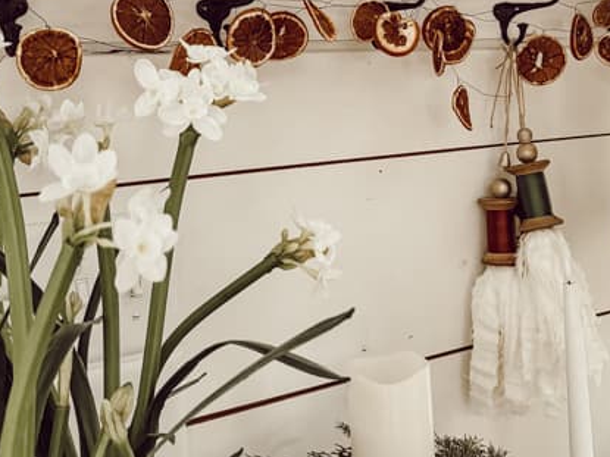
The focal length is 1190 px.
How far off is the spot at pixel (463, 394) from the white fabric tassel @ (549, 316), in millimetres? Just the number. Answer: 139
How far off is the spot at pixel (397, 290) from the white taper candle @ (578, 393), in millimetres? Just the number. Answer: 230
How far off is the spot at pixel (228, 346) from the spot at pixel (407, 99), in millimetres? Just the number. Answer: 322
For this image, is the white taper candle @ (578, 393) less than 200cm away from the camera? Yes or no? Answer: yes
